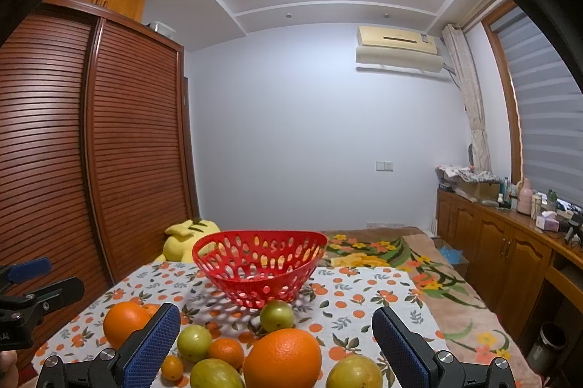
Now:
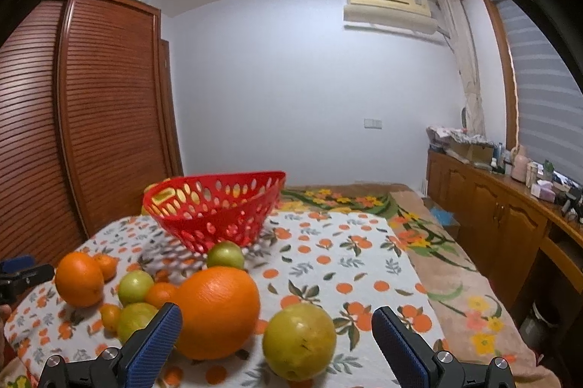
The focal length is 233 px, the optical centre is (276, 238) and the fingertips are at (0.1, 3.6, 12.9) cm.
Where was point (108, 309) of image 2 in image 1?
[169, 360]
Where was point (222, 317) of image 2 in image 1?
[299, 371]
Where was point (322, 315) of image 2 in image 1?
[372, 363]
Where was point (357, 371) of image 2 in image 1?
out of view
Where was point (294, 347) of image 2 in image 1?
out of view
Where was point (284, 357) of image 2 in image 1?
out of view
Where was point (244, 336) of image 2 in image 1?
[312, 384]
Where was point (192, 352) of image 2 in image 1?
out of view
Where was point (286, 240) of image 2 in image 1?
[323, 295]
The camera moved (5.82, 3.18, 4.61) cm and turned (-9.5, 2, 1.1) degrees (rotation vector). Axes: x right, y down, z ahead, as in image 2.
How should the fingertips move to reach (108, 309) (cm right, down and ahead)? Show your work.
Match in image 1: (169, 360)
Lens distortion: too large to triangulate
Depth ≈ 21.5 cm
Right of the camera ≈ -20.0 cm
Down from the camera ≈ 8.4 cm
From the fingertips = (right, down, depth) − fingertips = (-20.0, 8.4, 21.5) − (0.1, 3.6, 12.9) = (-20.1, 4.8, 8.6) cm
Is that point where the fingertips would close? no
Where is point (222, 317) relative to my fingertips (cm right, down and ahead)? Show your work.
Match in image 1: (299, 371)
Lens distortion: too large to triangulate
Depth ≈ 16.8 cm
Right of the camera ≈ -4.1 cm
Down from the camera ≈ 6.0 cm
From the fingertips = (right, down, depth) − fingertips = (-4.1, 6.0, 16.8) − (0.1, 3.6, 12.9) = (-4.2, 2.4, 3.9) cm
Is that point where the fingertips would close? no
